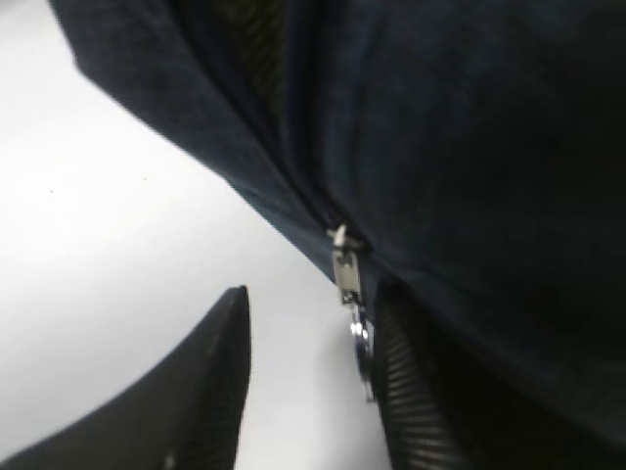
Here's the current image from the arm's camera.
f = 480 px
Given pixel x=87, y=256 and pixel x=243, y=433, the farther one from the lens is pixel x=87, y=256.
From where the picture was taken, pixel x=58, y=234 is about 239 millimetres away.
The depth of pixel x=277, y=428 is 169 millimetres.
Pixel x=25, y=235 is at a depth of 244 millimetres.
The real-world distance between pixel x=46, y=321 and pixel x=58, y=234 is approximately 46 millimetres.
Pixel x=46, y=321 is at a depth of 215 millimetres.
